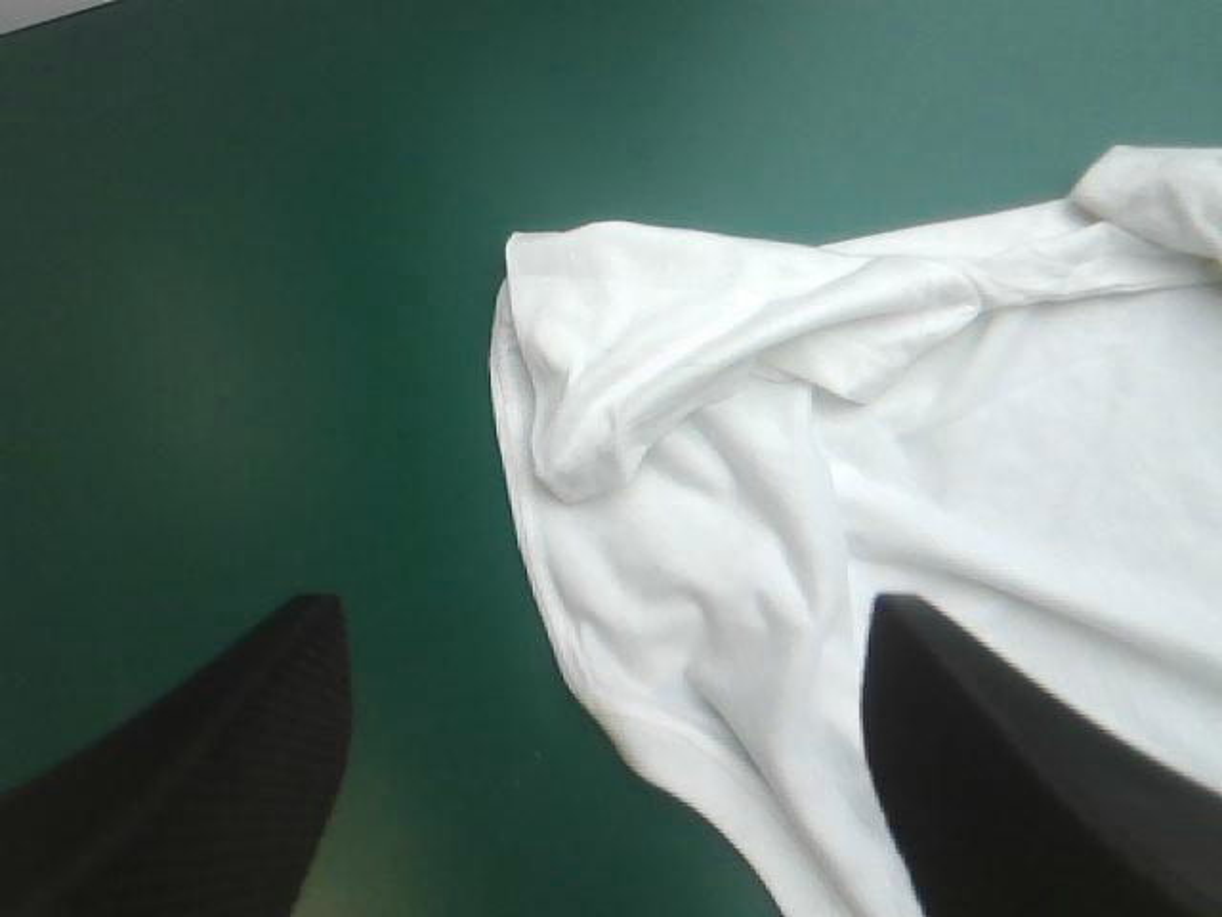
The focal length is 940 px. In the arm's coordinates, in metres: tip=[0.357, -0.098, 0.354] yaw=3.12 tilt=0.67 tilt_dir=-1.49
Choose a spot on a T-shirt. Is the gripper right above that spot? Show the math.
T-shirt: at (764, 442)
Going straight down, the gripper lands at: (664, 692)
Offset right in the image ≈ 0.044 m
Offset up in the image ≈ 0.092 m
Image right, in the arm's axes = (cos(yaw), sin(yaw)) = (cos(3.12), sin(3.12)) = (-1.000, 0.022)
Image up, in the arm's axes = (-sin(yaw), cos(yaw)) = (-0.022, -1.000)
Move = offset right × image right + offset up × image up = 0.044 × (-1.000, 0.022) + 0.092 × (-0.022, -1.000) = (-0.046, -0.091) m
Target = tip + move = (0.357, -0.098) + (-0.046, -0.091) = (0.311, -0.189) m
Length of the move = √((-0.046)² + (-0.091)²) = 0.102 m
Lined up (within 0.02 m)? 0.102 ≥ 0.02, so no
